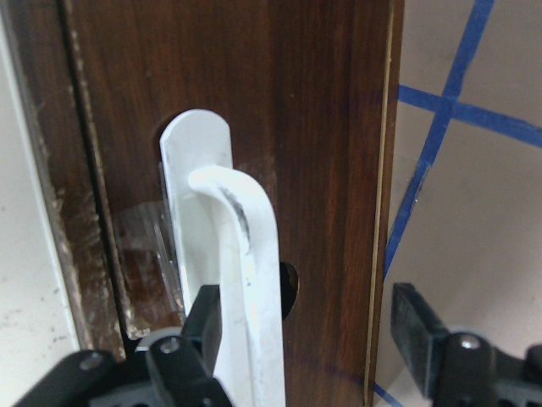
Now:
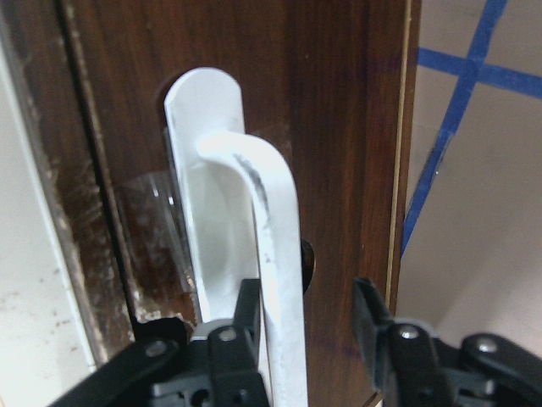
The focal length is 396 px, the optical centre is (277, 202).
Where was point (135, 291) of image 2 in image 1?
[128, 310]
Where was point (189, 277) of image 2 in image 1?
[177, 297]
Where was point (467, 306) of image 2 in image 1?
hidden
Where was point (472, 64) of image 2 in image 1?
[447, 102]
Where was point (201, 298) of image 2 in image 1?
hidden
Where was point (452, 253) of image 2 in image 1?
[431, 276]
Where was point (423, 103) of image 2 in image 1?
[403, 135]
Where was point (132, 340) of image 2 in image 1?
[122, 355]
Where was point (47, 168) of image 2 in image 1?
[53, 198]
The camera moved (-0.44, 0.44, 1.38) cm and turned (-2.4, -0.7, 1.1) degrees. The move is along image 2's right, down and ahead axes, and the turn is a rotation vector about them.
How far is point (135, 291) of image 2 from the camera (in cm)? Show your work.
In image 1: (128, 310)
Lens distortion: small
Without the rotation = (128, 310) rotated by (2.4, 0.7, -1.1) degrees = (137, 295)
Disparity in y = 295 - 291 = 4 px, too small to triangulate
Depth ≈ 13.1 cm
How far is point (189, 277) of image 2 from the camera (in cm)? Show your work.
In image 1: (177, 297)
Lens distortion: small
Without the rotation = (177, 297) rotated by (2.4, 0.7, -1.1) degrees = (185, 281)
Disparity in x = 185 - 189 = -4 px, too small to triangulate
Depth ≈ 14.3 cm
